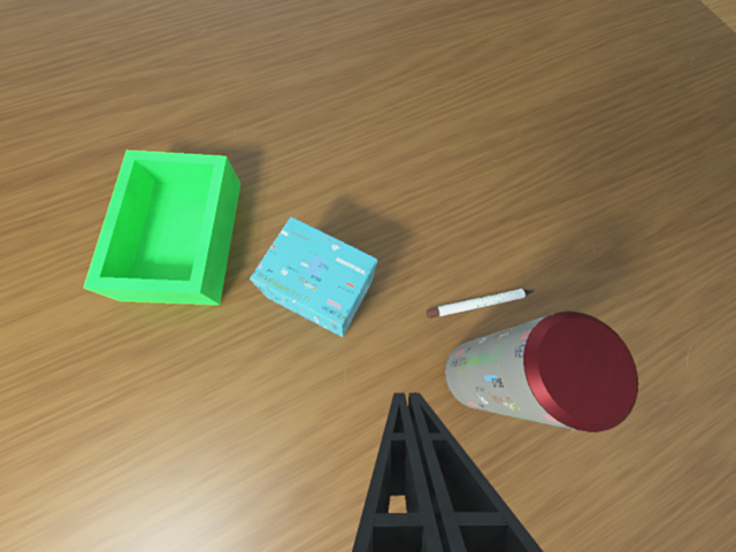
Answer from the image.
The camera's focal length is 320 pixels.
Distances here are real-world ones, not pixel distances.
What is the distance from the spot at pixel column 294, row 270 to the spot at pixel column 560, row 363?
16.8 centimeters.
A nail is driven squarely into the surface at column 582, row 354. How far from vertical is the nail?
0°.
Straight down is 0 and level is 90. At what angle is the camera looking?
18°.
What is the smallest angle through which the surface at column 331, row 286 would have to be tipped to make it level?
0°.
